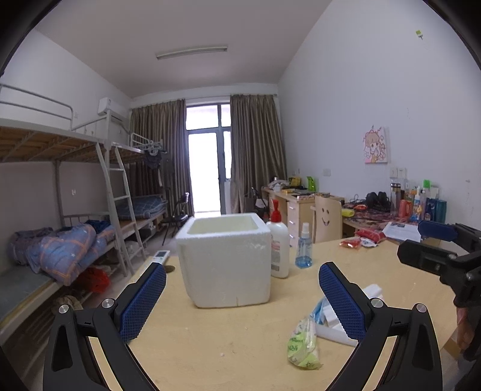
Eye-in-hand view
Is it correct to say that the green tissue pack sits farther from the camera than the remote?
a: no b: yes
a
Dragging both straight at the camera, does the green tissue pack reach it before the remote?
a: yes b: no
a
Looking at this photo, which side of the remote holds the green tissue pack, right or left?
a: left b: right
b
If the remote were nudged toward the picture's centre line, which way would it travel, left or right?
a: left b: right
b
